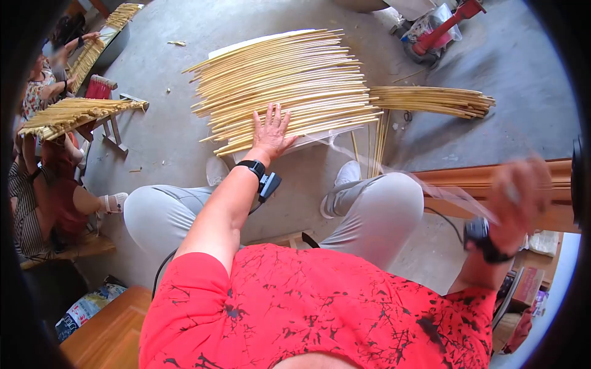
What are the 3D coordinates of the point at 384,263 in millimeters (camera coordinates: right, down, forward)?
(192, 178, 352)

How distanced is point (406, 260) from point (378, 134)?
2.340ft

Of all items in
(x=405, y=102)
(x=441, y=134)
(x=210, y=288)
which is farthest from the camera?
(x=405, y=102)

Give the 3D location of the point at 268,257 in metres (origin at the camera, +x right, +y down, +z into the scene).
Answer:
(-0.037, 0.098, 0.231)

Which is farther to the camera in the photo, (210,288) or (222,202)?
(222,202)

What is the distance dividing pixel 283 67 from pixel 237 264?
56.0cm

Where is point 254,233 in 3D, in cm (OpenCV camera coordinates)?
(-17.2, 20.7, 73.6)

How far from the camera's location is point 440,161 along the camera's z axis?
488mm

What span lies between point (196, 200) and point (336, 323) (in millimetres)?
396

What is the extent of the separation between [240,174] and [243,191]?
0.143ft

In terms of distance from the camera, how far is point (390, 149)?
84.1 centimetres

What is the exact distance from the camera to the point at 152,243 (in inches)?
10.33

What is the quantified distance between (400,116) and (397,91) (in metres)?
0.263

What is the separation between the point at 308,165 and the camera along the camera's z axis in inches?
29.56

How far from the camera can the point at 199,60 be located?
0.712m

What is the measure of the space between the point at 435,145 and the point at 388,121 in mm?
336

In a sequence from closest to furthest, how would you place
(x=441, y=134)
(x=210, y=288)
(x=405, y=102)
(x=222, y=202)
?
(x=210, y=288) → (x=222, y=202) → (x=441, y=134) → (x=405, y=102)

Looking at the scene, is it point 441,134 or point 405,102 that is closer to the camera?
point 441,134

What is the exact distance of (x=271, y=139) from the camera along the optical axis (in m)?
0.468

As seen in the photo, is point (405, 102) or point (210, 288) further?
point (405, 102)

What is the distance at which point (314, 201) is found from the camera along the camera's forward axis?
76.2 centimetres

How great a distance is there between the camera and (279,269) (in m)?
0.214

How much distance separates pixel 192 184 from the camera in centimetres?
67.8
